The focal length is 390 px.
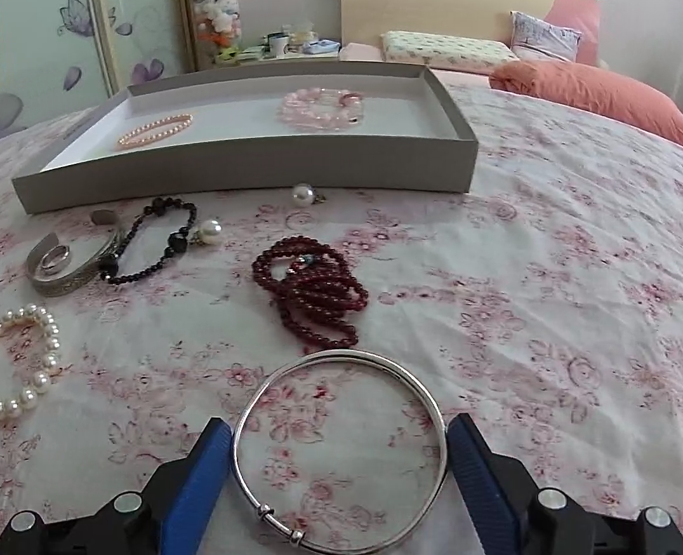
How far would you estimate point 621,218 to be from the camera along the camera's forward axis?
0.714 feet

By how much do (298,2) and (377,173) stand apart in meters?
2.178

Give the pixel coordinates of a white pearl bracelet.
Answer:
[18, 399]

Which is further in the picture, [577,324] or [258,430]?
[577,324]

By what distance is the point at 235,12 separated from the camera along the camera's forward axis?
171.2 centimetres

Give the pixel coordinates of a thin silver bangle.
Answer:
(343, 456)

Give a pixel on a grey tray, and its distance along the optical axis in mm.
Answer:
(247, 170), 216 mm

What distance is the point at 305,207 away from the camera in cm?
21.2

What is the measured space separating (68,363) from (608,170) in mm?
396

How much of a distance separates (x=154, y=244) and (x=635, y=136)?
0.524 m

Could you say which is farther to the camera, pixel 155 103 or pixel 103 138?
pixel 155 103

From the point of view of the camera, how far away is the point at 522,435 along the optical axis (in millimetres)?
116

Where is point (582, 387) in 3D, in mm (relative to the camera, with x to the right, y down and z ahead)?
(95, 40, 128)

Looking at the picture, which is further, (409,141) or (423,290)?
(409,141)

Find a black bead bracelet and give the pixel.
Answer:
(157, 247)

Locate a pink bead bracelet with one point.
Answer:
(155, 129)

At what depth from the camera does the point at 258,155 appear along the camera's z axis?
0.685ft

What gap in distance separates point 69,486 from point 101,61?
5.606 feet

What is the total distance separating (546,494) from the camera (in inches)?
2.62

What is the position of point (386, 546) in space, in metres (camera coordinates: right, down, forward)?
(0.013, 0.076, 0.092)

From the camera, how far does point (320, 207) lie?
0.700ft

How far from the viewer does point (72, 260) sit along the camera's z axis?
0.191 m

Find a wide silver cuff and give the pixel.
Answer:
(56, 285)
